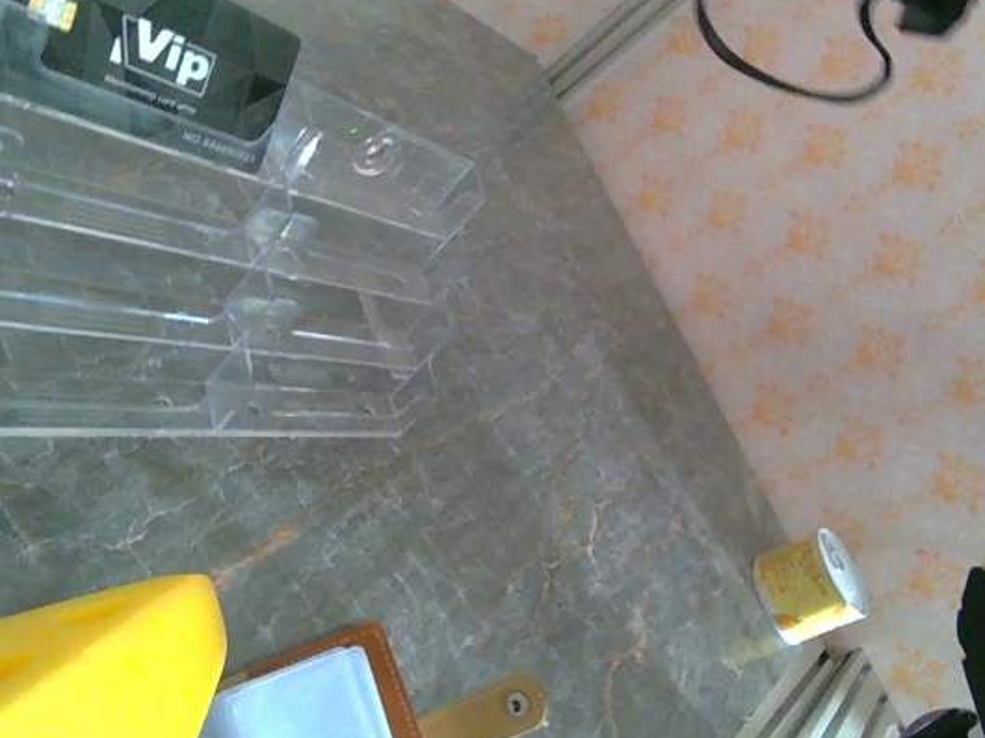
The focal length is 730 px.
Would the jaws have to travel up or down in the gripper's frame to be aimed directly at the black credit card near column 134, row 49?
Up
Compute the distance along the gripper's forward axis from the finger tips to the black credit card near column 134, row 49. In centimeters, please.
Roughly 17.5 centimeters
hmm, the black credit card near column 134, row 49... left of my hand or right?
Left
